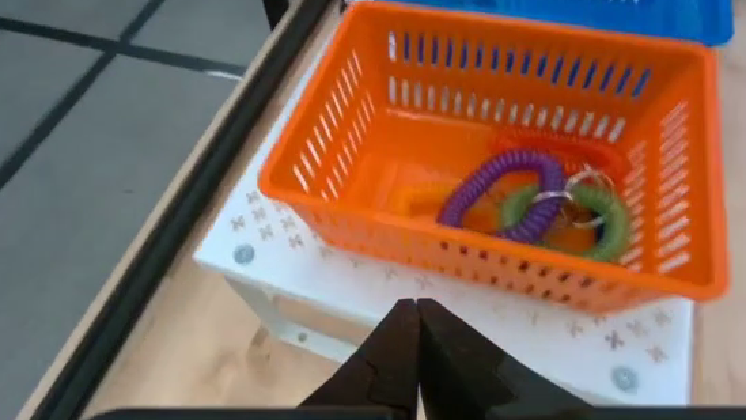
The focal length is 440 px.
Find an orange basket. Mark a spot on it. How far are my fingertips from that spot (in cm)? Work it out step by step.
Where the fingertips would meet: at (420, 316), depth ≈ 11.0 cm
Orange basket: at (435, 78), depth ≈ 22.2 cm
Ahead = object depth - fingertip depth = 22.2 - 11.0 = 11.2 cm
Right of the fingertips ≈ 1.8 cm
Down from the fingertips ≈ -10.1 cm
Total distance = √(ahead² + right² + down²) = √(11.2² + 1.8² + (-10.1)²) = 15.2 cm
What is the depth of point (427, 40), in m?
0.207
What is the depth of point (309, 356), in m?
0.322
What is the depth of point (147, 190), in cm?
145.6
